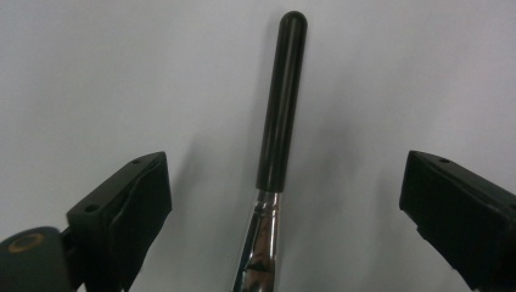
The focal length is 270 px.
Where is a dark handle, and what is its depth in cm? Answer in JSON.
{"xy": [289, 46], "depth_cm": 10.6}
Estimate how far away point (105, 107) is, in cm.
11.5
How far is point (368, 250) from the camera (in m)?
0.12
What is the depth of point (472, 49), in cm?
12.1
